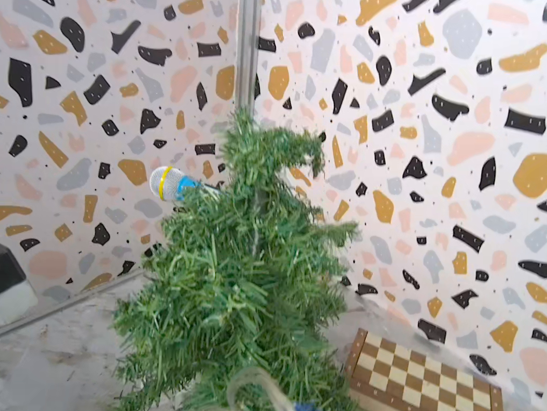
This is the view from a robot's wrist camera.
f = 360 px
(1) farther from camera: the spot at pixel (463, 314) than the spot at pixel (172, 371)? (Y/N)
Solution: Y
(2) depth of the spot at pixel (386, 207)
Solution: 66.5 cm
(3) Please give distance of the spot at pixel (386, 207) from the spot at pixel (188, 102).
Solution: 43.4 cm
